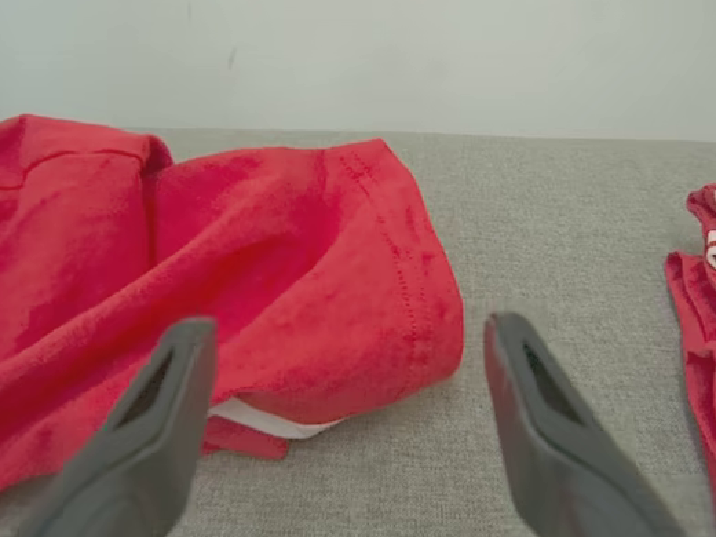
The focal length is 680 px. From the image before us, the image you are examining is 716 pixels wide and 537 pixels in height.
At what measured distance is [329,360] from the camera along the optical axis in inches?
7.55

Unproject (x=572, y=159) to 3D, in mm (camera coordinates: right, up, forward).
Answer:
(129, 66, 407)

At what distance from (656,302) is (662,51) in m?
0.38

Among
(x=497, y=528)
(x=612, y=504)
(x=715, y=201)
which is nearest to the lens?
(x=612, y=504)

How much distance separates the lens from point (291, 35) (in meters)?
0.58

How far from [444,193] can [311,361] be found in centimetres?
18.5

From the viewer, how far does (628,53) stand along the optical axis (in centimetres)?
56.8

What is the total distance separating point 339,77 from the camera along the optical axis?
596 millimetres

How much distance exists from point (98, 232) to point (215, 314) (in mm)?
44

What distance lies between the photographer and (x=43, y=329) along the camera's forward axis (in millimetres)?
205

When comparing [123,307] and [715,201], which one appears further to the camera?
[715,201]

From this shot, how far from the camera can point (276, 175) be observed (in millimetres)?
232

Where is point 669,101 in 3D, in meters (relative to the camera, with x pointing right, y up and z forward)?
(0.274, 0.147, 0.588)

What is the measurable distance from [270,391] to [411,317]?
4.7 cm

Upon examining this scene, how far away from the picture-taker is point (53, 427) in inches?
7.44

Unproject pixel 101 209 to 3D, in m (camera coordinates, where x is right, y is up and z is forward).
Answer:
(-0.080, 0.018, 0.212)

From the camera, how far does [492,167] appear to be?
1.277 feet

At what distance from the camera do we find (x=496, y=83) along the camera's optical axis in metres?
0.59

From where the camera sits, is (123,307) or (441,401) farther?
(441,401)

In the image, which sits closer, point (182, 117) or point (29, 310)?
point (29, 310)

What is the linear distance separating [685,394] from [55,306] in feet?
0.69

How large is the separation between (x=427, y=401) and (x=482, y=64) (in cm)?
42.3

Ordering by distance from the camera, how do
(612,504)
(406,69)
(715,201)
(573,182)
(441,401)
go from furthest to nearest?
(406,69)
(573,182)
(715,201)
(441,401)
(612,504)
